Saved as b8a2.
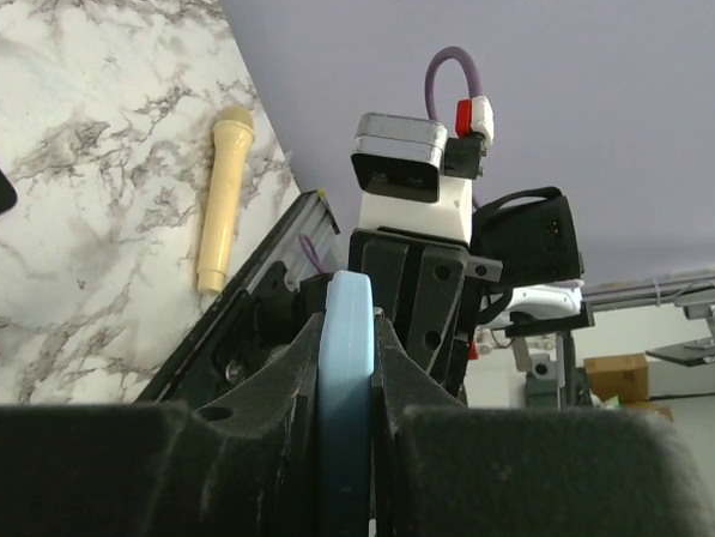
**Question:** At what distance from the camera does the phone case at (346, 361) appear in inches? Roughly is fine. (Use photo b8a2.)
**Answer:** 4

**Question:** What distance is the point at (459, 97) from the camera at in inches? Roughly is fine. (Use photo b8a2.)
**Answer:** 26

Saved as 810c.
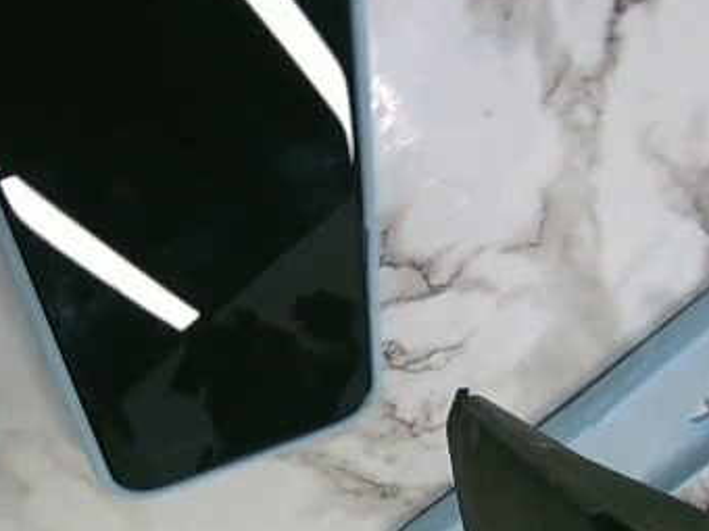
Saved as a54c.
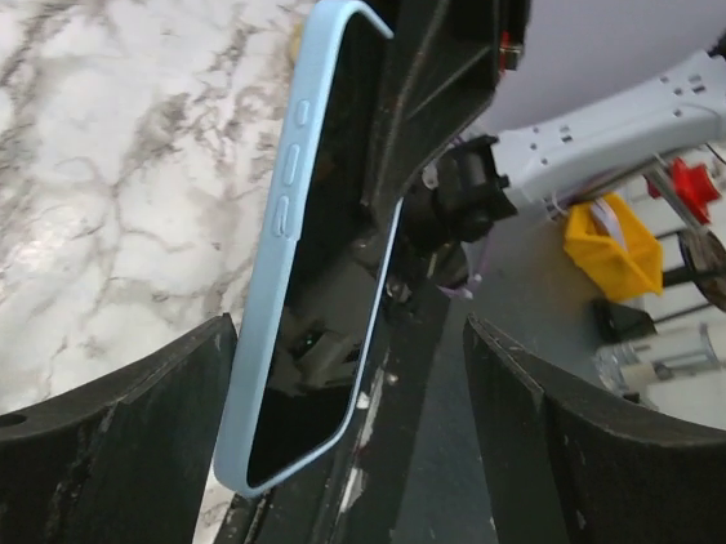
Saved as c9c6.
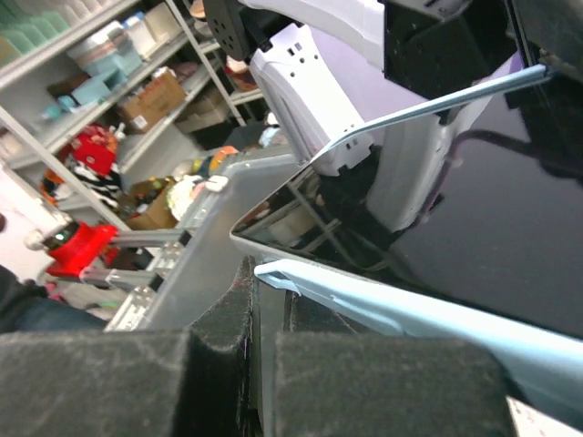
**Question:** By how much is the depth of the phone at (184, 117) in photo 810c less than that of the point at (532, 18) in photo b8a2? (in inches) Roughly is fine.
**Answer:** 17

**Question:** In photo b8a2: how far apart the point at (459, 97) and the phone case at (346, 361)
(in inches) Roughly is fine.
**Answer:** 25

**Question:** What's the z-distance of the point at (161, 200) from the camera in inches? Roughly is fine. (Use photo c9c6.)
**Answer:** 82

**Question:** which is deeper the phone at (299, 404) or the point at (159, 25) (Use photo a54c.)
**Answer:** point at (159, 25)

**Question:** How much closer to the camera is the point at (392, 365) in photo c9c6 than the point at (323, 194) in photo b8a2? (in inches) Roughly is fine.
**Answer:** 31

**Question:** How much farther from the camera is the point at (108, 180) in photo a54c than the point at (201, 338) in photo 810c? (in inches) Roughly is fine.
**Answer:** 9

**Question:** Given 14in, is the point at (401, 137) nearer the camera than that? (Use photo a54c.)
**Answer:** yes

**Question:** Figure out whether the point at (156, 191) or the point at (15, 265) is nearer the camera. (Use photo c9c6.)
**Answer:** point at (15, 265)

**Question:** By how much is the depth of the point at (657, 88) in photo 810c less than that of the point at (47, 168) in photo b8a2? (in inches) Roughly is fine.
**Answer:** 6

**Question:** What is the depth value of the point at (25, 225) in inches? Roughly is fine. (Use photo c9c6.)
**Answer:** 35

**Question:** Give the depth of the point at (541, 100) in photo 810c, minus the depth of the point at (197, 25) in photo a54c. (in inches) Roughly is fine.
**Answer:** -12

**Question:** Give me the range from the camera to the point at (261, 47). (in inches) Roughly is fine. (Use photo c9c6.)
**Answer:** 14

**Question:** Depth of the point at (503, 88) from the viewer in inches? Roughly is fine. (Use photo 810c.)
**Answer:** 7

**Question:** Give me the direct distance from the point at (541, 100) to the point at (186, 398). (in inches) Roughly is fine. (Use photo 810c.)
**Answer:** 4

